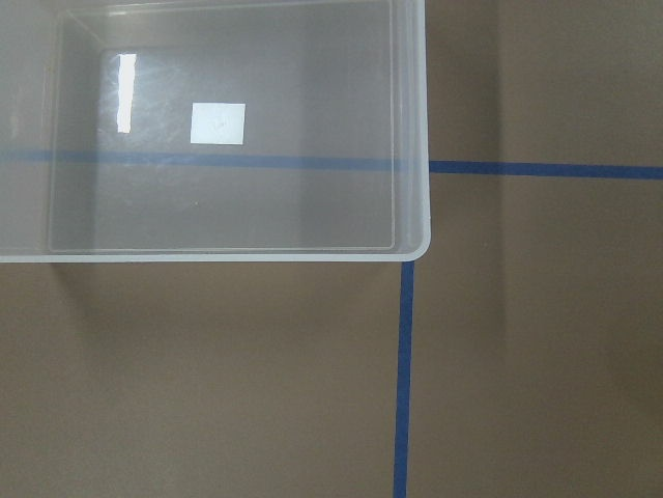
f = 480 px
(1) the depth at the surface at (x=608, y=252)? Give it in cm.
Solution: 37.0cm
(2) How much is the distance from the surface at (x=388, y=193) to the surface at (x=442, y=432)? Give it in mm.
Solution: 189mm
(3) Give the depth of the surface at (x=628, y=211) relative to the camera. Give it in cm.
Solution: 37.1cm
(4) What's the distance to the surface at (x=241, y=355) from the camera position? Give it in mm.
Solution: 383mm
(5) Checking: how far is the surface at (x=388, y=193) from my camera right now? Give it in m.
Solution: 0.386m
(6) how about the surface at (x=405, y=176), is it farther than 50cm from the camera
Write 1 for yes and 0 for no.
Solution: 0
